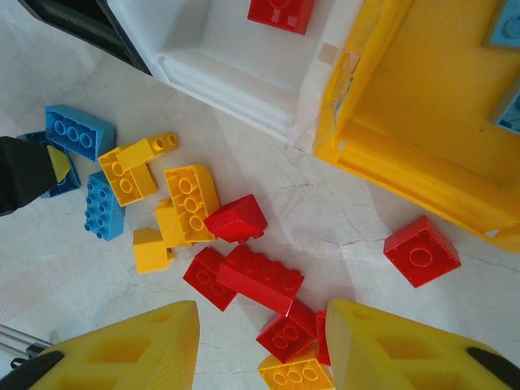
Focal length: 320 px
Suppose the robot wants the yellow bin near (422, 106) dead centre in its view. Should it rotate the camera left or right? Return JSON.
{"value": "right"}

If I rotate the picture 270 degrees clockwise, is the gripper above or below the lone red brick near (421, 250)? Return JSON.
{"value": "below"}

